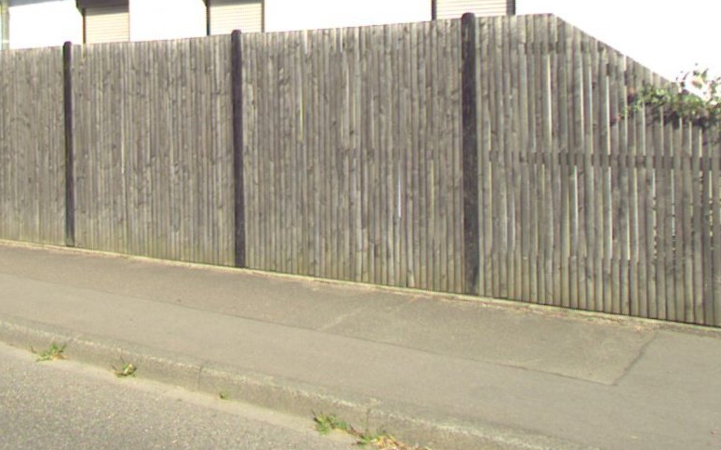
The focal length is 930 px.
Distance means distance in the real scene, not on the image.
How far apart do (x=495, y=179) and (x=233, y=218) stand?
2129 mm

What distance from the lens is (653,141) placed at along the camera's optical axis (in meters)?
5.87

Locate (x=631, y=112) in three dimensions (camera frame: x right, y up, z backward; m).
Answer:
(1.57, 0.67, -5.88)

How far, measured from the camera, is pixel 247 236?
23.7 feet

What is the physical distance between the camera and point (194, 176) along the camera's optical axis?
24.4ft

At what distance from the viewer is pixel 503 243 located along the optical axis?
20.9ft

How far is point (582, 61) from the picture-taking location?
19.5 feet

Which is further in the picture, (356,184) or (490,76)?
(356,184)

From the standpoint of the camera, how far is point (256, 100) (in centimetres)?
708

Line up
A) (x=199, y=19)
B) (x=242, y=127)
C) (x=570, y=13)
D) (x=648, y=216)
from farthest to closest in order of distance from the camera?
(x=199, y=19), (x=570, y=13), (x=242, y=127), (x=648, y=216)

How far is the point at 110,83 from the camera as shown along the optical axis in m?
7.74

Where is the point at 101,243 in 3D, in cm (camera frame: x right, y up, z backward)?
(-225, -18, -796)

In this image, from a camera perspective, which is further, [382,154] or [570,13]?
[570,13]

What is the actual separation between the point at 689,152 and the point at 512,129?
101 cm

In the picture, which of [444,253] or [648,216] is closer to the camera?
[648,216]

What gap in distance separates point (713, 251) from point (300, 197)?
2.69 metres

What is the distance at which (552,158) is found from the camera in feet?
20.2

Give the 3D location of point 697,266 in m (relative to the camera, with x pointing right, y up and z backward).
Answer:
(1.88, -0.20, -5.85)

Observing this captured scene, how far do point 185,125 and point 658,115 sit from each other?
11.5ft

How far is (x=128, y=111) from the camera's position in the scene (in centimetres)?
769

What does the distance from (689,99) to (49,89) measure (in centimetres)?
521

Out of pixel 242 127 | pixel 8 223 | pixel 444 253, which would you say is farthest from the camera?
pixel 8 223

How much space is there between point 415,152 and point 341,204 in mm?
668
